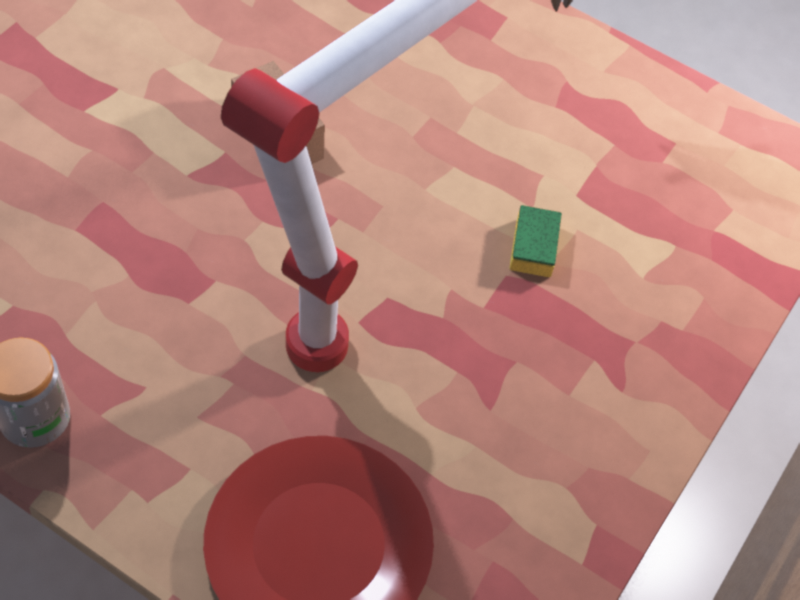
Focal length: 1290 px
Query: The sponge at <535, 241> and the jar at <31, 394>: distance? A rough figure will do.
Result: approx 67 centimetres
Query: Checking: how far is the plate at <318, 526> from the point at <32, 355>? A rough figure will do.
Result: approx 38 centimetres
Query: What distance separates the jar at <31, 394> from the camera? A rough figure will do.
Result: 142 centimetres.
Query: Length of the straight line joining the point at <343, 437> and the point at <300, 345>? A rough figure will do.
Result: Roughly 13 centimetres in a straight line.
